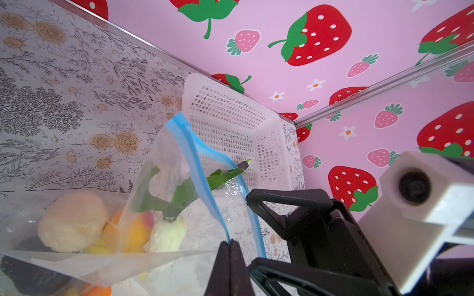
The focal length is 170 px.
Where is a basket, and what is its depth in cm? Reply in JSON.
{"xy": [231, 121], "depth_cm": 53.2}
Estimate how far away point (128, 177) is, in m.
0.330
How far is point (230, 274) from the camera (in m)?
0.070
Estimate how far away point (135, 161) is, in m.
0.344
